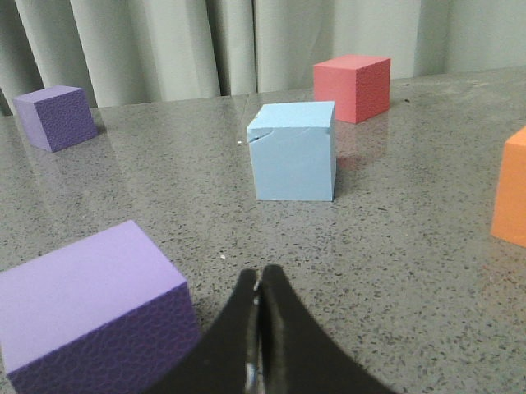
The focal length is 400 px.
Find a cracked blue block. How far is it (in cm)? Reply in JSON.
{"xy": [292, 151], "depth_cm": 29.7}
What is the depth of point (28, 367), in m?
0.126
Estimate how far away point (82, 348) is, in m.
0.135
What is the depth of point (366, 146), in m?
0.391
